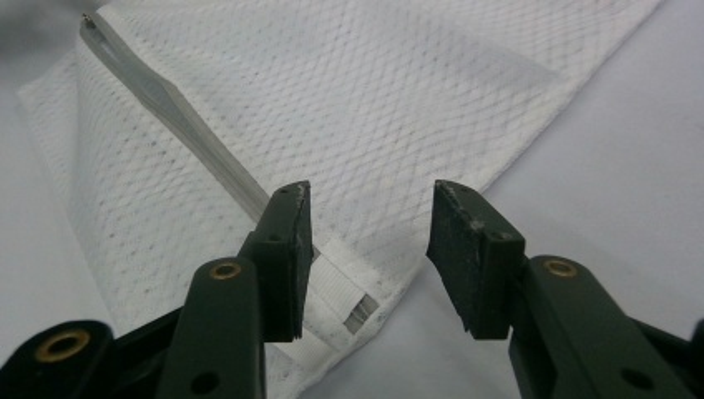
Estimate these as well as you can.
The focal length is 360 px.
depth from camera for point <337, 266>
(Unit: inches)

5.6 in

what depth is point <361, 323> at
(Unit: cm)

13.1 cm

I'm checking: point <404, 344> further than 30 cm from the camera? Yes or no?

no

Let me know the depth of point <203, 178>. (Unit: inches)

6.7 in

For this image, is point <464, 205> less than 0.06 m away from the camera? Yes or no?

no

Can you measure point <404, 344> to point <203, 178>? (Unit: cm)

11.5 cm

